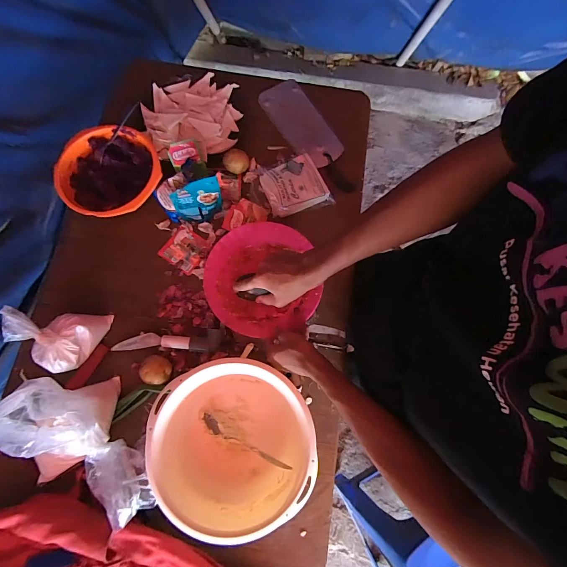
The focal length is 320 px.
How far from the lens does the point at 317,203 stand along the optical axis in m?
0.69

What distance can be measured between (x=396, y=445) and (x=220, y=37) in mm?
1872

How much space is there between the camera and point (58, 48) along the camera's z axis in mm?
811

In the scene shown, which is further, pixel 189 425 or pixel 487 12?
pixel 487 12

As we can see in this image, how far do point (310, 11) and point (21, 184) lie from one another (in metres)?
1.24

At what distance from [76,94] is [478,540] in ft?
3.76

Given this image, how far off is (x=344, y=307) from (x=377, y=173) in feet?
3.96

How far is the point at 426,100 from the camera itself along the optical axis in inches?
63.63

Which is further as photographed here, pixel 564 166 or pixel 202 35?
pixel 202 35

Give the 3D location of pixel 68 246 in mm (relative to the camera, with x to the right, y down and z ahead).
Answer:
(-455, -79, 682)

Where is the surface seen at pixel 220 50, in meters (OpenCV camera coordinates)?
(-0.316, -1.165, 1.614)

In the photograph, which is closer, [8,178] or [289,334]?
[289,334]

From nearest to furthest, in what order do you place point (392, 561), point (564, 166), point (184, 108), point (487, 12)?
1. point (564, 166)
2. point (184, 108)
3. point (392, 561)
4. point (487, 12)

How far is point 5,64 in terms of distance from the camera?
70.8cm

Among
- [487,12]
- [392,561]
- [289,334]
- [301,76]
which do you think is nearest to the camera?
[289,334]

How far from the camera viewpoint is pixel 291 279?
495 millimetres

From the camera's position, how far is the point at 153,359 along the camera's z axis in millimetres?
574

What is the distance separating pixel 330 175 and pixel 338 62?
3.997 feet

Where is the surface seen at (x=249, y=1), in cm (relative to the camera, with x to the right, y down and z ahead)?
(-13.4, -111.1, 126.9)

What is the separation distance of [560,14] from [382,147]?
2.496ft

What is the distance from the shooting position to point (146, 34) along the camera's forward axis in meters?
1.20

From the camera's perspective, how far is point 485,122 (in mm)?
1658

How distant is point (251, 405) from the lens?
0.59 meters
